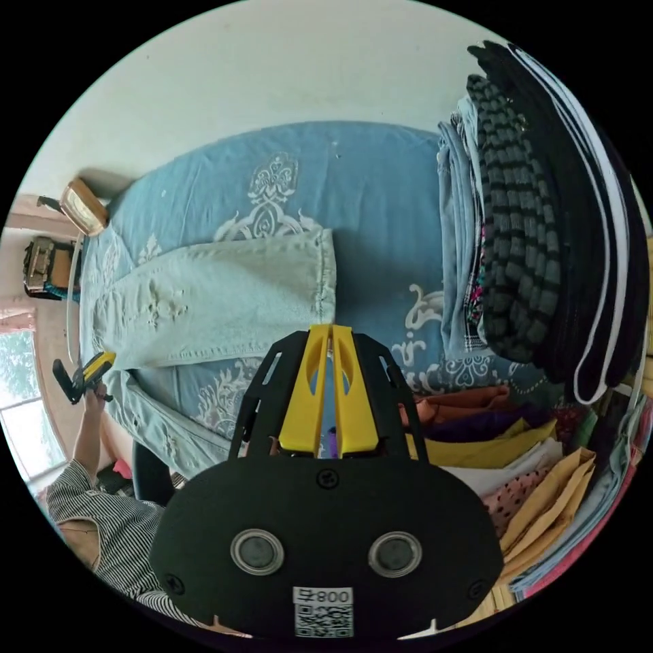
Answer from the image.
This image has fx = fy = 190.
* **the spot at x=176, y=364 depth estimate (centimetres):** 46.0
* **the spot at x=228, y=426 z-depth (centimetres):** 45.0
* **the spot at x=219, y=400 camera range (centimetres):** 44.9
